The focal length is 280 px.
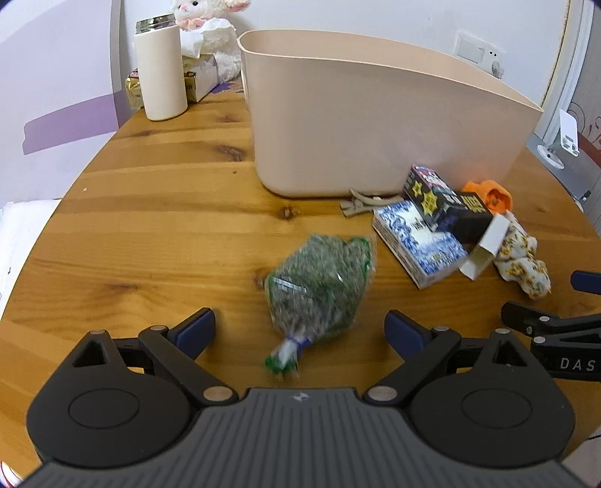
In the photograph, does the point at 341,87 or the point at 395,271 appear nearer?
the point at 341,87

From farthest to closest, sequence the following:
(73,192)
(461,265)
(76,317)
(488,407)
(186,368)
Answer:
(73,192)
(461,265)
(76,317)
(186,368)
(488,407)

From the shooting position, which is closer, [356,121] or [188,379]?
[188,379]

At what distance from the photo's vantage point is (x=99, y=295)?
6.26 inches

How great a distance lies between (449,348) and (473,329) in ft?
0.357

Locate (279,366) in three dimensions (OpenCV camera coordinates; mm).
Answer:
(-11, 60, 131)

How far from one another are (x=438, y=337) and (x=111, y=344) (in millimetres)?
114

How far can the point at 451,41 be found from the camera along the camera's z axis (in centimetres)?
47.5

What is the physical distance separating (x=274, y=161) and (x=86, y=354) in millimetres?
171

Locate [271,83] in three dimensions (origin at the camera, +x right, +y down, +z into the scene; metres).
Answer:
(-0.018, -0.097, 0.148)

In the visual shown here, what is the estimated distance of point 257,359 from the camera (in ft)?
0.476

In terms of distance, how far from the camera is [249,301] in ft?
0.552

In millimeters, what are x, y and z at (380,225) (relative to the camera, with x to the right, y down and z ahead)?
(58, -15, 202)

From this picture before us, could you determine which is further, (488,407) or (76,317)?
(76,317)

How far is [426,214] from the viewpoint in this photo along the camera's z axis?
18.8 cm

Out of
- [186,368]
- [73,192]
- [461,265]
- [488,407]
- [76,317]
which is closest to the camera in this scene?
[488,407]

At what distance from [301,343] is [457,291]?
0.122 metres

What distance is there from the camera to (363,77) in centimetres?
14.3

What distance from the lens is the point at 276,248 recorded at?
19.8 cm

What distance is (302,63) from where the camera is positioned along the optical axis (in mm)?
134

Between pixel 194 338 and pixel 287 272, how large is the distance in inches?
2.46

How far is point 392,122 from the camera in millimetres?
171

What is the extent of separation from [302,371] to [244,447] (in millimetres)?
104
